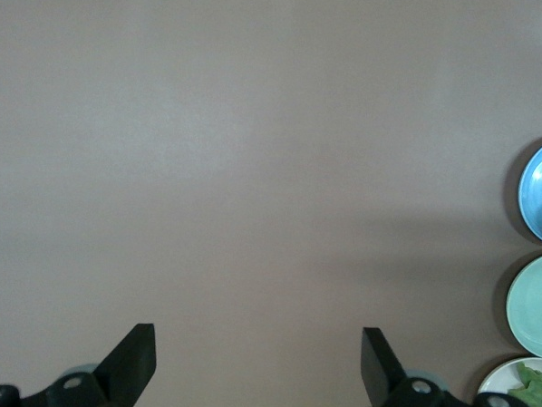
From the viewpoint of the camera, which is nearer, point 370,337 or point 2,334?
point 370,337

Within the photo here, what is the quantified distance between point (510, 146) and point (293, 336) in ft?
1.655

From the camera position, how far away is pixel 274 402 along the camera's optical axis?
64.7cm

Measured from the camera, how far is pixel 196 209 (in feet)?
2.037

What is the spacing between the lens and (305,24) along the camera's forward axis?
0.583 m

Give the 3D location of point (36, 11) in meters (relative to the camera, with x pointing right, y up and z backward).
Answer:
(-0.391, 0.321, -0.602)

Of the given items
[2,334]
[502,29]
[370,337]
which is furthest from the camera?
[2,334]

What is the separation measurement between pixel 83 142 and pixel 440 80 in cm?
61.8

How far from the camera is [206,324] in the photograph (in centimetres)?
64.0

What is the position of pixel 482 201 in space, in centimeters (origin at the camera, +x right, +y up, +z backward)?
(36.8, 0.3, -59.6)

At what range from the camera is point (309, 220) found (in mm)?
613

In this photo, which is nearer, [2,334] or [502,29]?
[502,29]

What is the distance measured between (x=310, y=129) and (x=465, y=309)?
1.396 ft

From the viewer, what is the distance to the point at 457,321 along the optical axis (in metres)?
0.617

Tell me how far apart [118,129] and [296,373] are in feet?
1.781

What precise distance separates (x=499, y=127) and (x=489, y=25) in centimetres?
16.6

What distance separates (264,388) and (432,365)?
31.4 cm

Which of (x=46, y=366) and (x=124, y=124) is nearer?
(x=124, y=124)

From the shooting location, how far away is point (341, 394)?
2.099 feet

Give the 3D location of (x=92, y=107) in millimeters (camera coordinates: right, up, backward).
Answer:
(-306, 165, -613)

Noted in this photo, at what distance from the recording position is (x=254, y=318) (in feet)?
2.081

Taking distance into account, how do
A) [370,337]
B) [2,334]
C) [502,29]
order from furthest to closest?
[2,334], [502,29], [370,337]

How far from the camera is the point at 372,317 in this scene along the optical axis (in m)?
0.624
